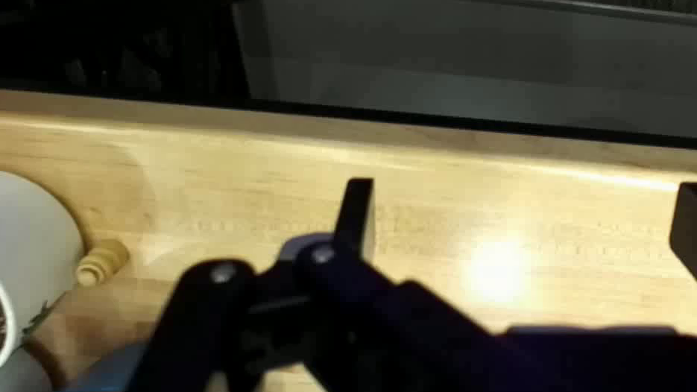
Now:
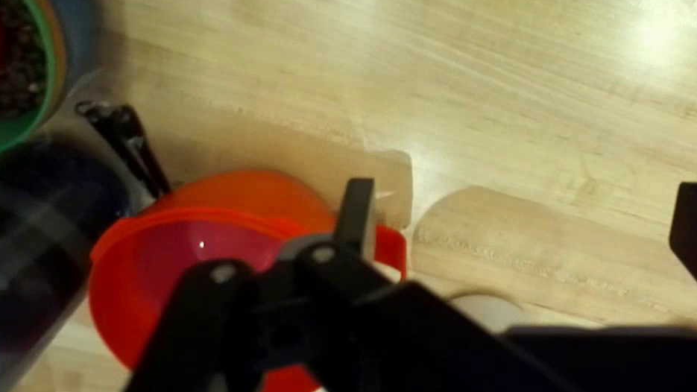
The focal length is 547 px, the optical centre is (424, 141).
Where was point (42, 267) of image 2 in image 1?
out of view
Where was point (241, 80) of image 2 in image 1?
out of view
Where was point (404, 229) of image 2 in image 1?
out of view
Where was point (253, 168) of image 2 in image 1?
out of view
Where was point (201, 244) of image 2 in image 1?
out of view
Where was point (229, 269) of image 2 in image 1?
on the gripper
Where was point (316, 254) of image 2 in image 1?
on the gripper
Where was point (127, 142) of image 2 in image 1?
out of view
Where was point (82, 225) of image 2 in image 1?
out of view
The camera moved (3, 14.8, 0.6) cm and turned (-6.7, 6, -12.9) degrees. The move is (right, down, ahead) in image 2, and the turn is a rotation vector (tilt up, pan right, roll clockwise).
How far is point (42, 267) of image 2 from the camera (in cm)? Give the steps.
In image 1: out of view, so can't triangulate
Estimated depth: about 27.0 cm
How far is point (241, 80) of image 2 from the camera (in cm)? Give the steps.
In image 1: out of view, so can't triangulate
Estimated depth: about 30.9 cm
